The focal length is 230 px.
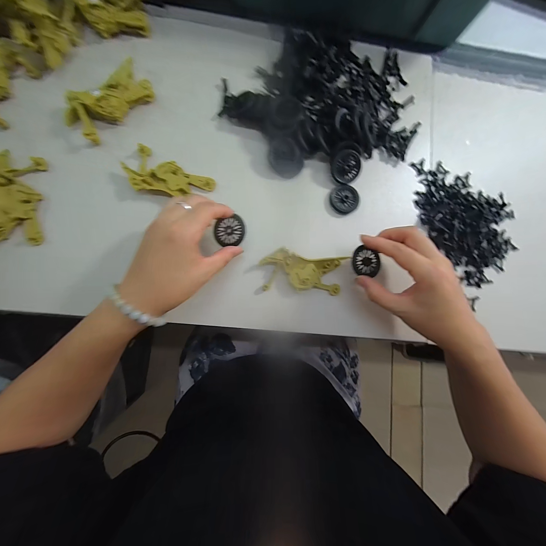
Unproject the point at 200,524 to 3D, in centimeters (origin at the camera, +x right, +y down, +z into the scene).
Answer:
(-10.2, 35.1, 32.8)

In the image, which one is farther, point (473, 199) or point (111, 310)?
point (473, 199)

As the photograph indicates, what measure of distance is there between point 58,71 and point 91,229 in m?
0.189

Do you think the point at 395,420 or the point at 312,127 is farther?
the point at 395,420

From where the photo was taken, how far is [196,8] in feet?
1.025

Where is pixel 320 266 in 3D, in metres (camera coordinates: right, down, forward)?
(0.057, -0.007, 0.281)

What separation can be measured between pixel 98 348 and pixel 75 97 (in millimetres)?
270

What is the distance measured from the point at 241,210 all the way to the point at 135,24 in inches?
10.12

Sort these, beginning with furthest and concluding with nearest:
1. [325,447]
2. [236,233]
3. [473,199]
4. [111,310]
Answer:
[325,447], [473,199], [236,233], [111,310]

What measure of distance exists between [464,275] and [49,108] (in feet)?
1.803

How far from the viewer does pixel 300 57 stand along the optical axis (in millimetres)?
290

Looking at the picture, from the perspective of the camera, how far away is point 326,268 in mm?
283

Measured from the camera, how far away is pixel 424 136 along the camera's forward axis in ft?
1.027

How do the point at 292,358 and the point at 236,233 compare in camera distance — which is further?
the point at 292,358

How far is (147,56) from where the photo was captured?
0.942ft

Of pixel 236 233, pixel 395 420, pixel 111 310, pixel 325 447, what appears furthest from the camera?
pixel 395 420

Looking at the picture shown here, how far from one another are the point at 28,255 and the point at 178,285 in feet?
0.666

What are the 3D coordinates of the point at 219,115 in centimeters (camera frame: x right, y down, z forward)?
(-6.7, -19.7, 29.4)

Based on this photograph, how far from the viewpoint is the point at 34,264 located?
10.30 inches

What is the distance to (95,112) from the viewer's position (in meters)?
0.266

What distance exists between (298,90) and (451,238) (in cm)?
26.9

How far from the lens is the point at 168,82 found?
290 mm

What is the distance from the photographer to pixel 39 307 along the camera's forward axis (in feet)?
0.862
